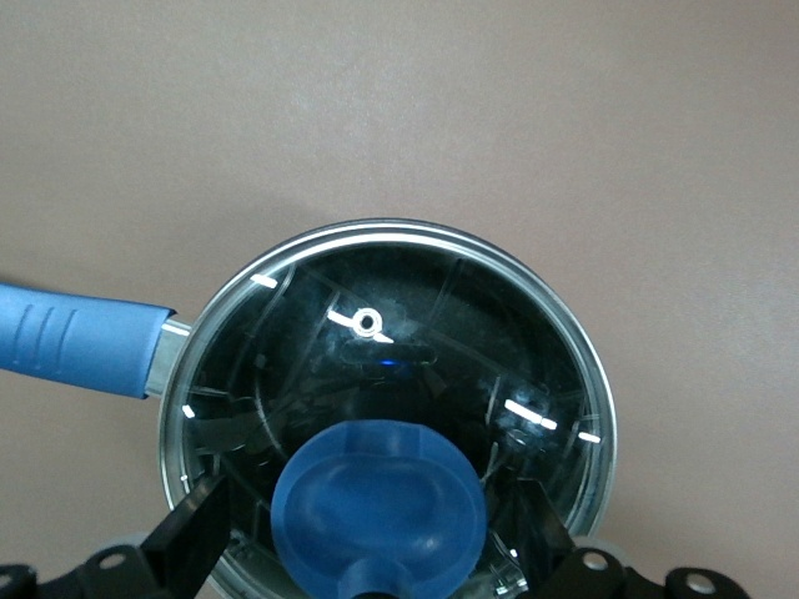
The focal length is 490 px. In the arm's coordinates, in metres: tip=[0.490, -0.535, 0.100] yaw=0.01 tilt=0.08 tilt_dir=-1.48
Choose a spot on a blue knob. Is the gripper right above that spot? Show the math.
Blue knob: pixel (377, 512)
Going straight down, the gripper lands at: (373, 487)
Gap right in the image: about 0.003 m
Gap up in the image: about 0.011 m (measured parallel to the ground, though from here the point appears below the landing spot)
Image right, in the arm's axes = (cos(yaw), sin(yaw)) = (cos(0.01), sin(0.01)) = (1.000, 0.010)
Image up, in the arm's axes = (-sin(yaw), cos(yaw)) = (-0.010, 1.000)
Move = gap right * image right + gap up * image up = 0.003 * (1.000, 0.010) + 0.011 * (-0.010, 1.000) = (0.003, 0.011) m
Target = tip + move = (0.490, -0.535) + (0.003, 0.011) = (0.493, -0.524) m
Distance to move = sqrt(0.003^2 + 0.011^2) = 0.011 m
Lined up (within 0.02 m)? 0.011 < 0.02, so yes
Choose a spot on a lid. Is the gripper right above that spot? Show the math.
Lid: pixel (388, 376)
Going straight down, the gripper lands at: (373, 487)
Gap right in the image: about 0.005 m
Gap up in the image: about 0.035 m
Image right, in the arm's axes = (cos(yaw), sin(yaw)) = (cos(0.01), sin(0.01)) = (1.000, 0.010)
Image up, in the arm's axes = (-sin(yaw), cos(yaw)) = (-0.010, 1.000)
Move = gap right * image right + gap up * image up = 0.005 * (1.000, 0.010) + 0.035 * (-0.010, 1.000) = (0.005, 0.035) m
Target = tip + move = (0.490, -0.535) + (0.005, 0.035) = (0.495, -0.500) m
Distance to move = sqrt(0.005^2 + 0.035^2) = 0.035 m
Lined up (within 0.02 m)? 0.035 >= 0.02, so no
